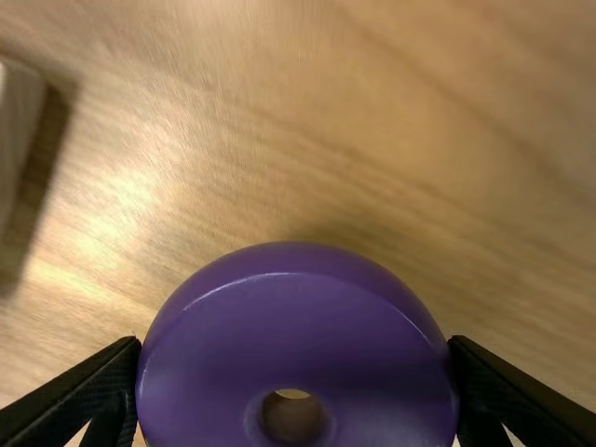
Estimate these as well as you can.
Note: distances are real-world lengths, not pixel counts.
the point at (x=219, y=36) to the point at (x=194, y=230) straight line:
2.4 inches
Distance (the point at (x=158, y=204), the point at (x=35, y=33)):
2.5 inches
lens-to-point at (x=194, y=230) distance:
4.8 inches
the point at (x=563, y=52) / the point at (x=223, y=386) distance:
5.1 inches
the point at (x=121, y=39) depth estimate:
4.4 inches
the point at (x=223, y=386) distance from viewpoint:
3.2 inches
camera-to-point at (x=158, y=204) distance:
4.7 inches
